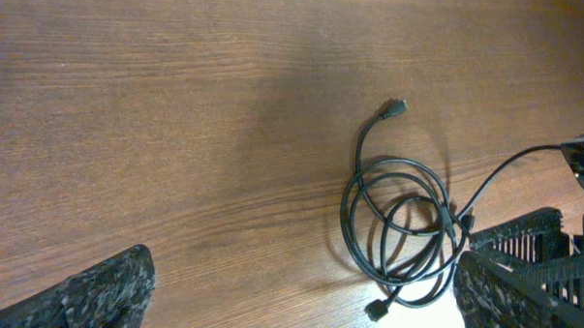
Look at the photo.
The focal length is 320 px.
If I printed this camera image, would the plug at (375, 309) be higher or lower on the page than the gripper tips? The plug at (375, 309) is lower in the camera image.
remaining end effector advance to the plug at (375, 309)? Around 12 centimetres to go.
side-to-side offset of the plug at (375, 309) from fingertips Around 6 centimetres right.
